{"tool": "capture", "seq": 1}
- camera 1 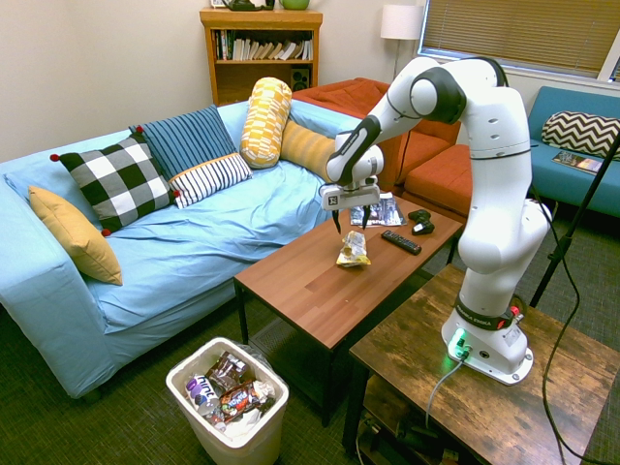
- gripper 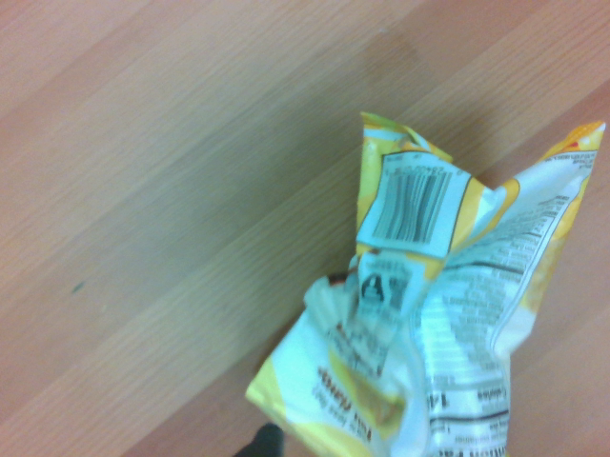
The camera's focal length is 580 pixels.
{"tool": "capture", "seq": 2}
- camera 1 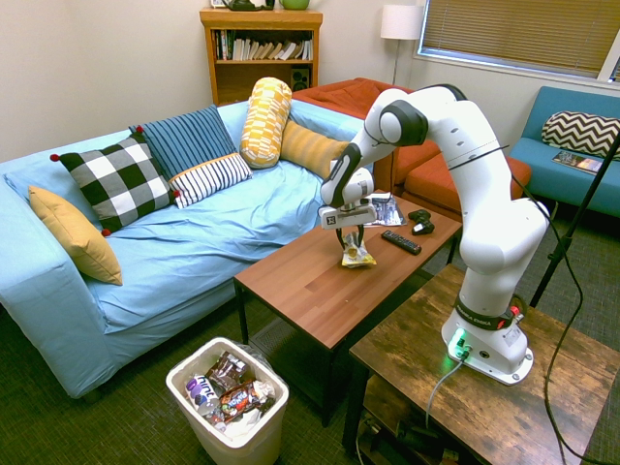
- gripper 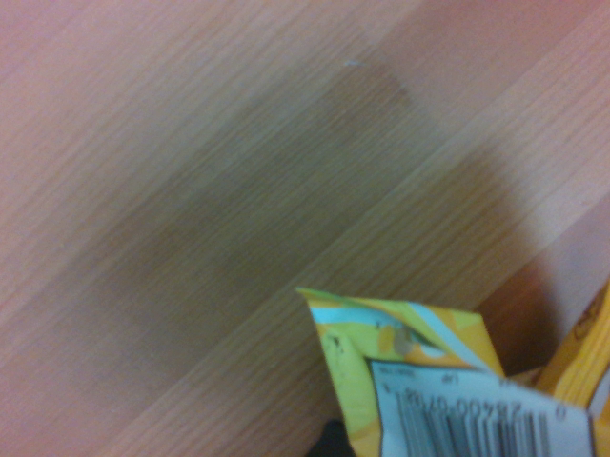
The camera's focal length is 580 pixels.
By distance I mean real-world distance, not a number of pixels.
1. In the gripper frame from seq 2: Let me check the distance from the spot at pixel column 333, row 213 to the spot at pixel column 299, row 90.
Straight line: 1.1 inches.
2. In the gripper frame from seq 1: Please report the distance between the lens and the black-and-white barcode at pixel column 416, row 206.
6.4 inches from the camera.
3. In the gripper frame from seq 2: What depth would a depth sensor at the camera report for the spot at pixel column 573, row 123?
5.3 inches.
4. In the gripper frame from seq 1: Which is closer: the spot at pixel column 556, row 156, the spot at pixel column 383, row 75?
The spot at pixel column 556, row 156 sits closer.
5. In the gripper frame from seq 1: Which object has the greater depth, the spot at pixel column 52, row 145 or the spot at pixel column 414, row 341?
Looks like the spot at pixel column 52, row 145.
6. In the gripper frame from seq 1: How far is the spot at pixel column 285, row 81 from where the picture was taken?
About 8.6 inches.
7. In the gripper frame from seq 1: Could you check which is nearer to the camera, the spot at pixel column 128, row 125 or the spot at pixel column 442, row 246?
The closer one is the spot at pixel column 442, row 246.
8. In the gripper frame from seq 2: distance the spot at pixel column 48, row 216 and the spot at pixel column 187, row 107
approx 1.4 inches
